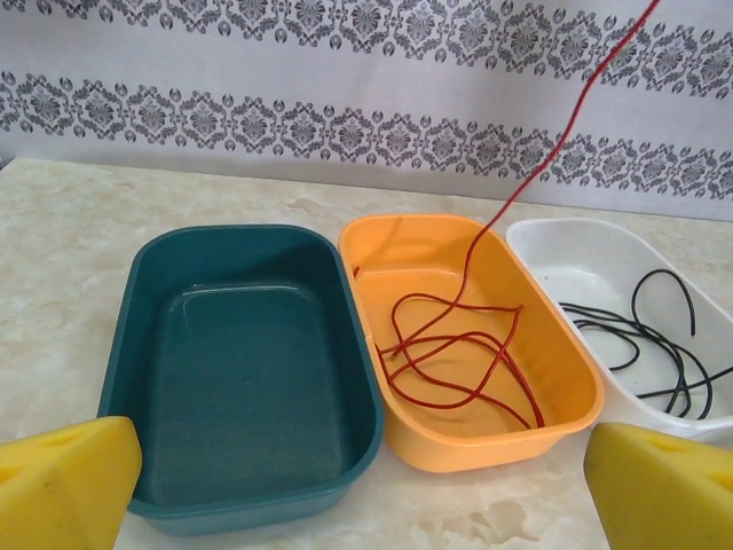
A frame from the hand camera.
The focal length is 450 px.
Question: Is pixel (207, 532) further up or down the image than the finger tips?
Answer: down

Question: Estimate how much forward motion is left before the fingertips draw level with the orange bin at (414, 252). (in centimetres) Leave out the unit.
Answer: 37

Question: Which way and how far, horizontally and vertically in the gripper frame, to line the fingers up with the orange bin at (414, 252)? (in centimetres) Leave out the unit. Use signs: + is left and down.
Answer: (-5, 11)

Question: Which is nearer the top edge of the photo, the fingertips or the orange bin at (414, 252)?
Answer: the orange bin at (414, 252)

